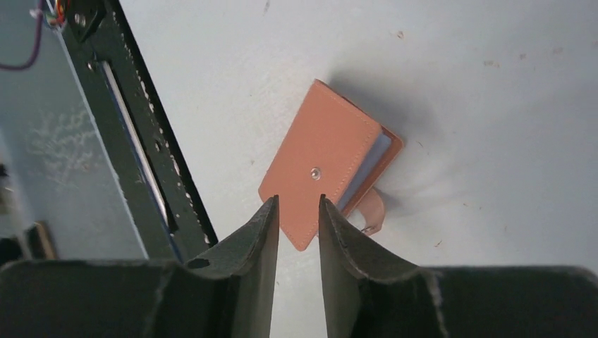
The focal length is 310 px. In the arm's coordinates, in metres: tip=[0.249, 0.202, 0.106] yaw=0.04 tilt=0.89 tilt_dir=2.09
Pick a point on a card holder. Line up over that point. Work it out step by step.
Card holder: pixel (339, 149)
Spot straight below the gripper: (339, 186)
Gap right in the image ≈ -0.002 m
Gap up in the image ≈ 0.023 m
Image right, in the arm's axes = (cos(yaw), sin(yaw)) = (cos(0.04), sin(0.04)) = (0.999, 0.040)
Image up, in the arm's axes = (-sin(yaw), cos(yaw)) = (-0.040, 0.999)
Move = gap right × image right + gap up × image up = -0.002 × (0.999, 0.040) + 0.023 × (-0.040, 0.999) = (-0.003, 0.023) m
Target = tip + move = (0.249, 0.202) + (-0.003, 0.023) = (0.246, 0.225) m
Distance to move = √((-0.003)² + 0.023²) = 0.023 m
Already lined up (within 0.02 m)? 0.023 ≥ 0.02, so no
